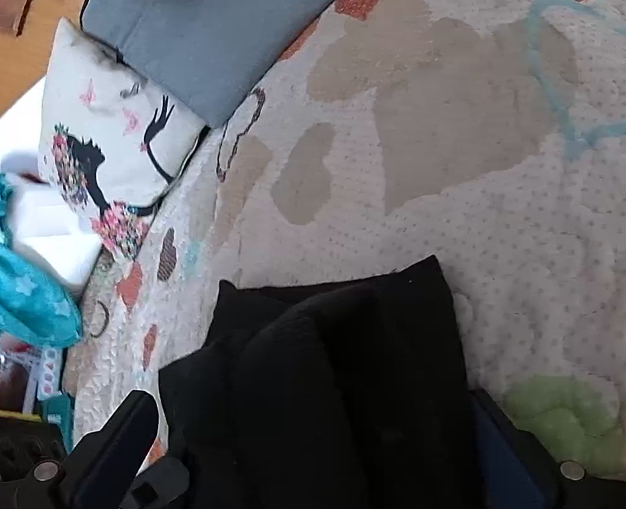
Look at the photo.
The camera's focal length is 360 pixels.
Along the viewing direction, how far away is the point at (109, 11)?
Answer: about 303 mm
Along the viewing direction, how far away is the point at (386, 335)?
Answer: about 110 mm
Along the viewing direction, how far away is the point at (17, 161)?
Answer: about 664 mm
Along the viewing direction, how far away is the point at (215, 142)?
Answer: about 406 mm
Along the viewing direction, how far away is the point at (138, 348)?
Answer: about 425 mm
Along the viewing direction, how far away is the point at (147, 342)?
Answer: about 398 mm
